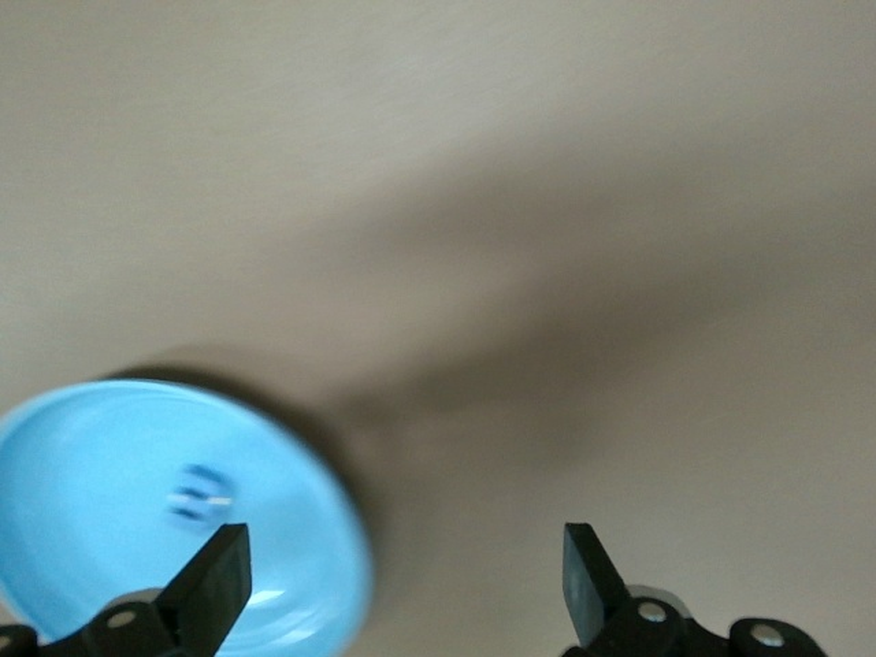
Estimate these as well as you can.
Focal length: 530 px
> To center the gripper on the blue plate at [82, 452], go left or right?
Left.
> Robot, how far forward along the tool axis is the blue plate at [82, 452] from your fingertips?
0.103 meters.
